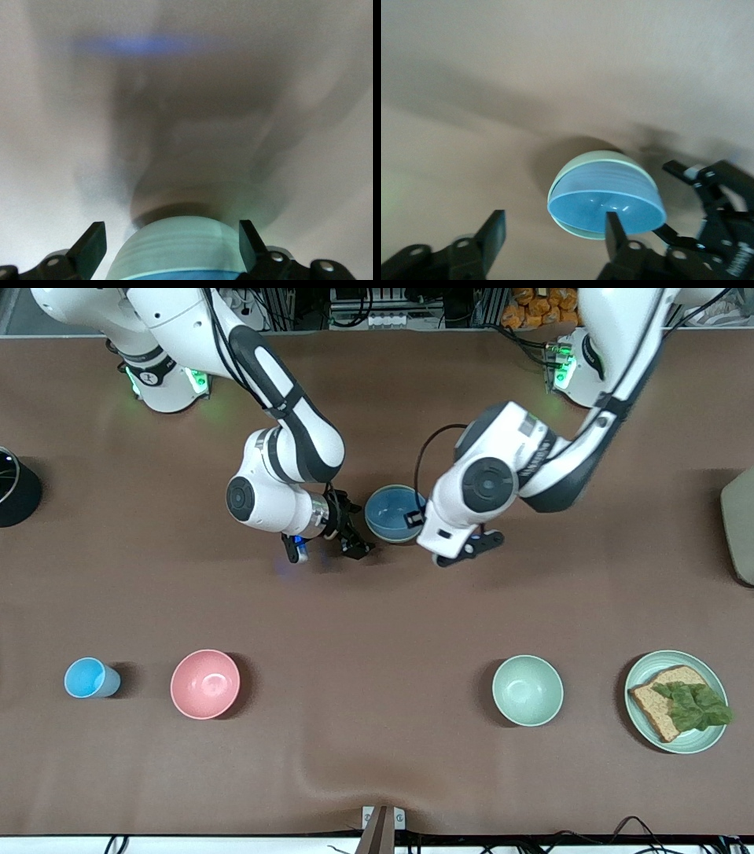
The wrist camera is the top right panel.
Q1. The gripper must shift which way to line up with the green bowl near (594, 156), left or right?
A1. Right.

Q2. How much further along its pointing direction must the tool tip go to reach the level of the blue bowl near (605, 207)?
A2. Approximately 15.1 centimeters.

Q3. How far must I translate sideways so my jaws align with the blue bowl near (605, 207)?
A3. 6.1 centimeters right.

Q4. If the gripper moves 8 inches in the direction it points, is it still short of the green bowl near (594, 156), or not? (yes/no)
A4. No.

